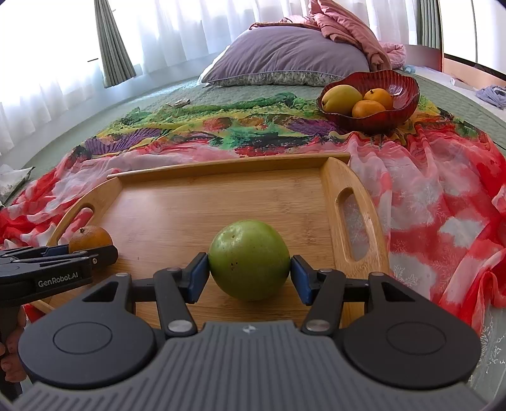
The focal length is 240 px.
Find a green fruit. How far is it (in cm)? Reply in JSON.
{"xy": [249, 264], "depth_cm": 12.0}
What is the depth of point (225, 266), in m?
0.123
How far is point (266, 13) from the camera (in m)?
1.101
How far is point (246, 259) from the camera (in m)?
0.120
